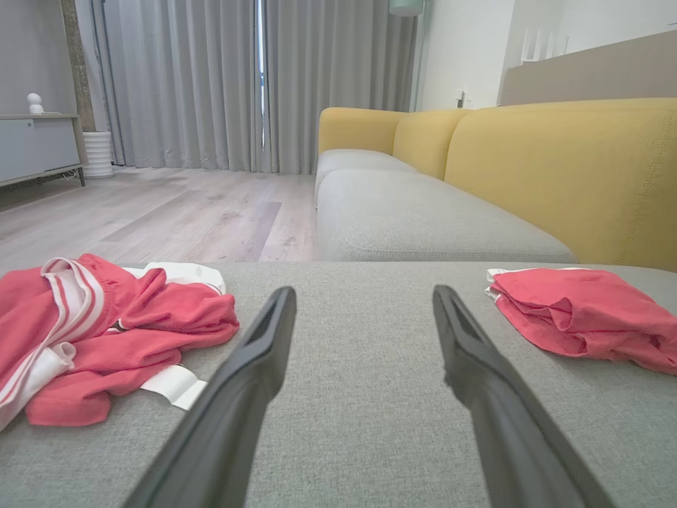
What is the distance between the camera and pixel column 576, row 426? 8.8 in, roughly.
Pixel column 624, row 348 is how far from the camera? Roughly 10.5 in from the viewpoint.
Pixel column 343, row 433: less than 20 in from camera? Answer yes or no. Yes.
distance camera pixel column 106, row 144 Pixel column 106, row 144 sits about 113.2 in away.
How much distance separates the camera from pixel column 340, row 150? Approximately 104.5 in.
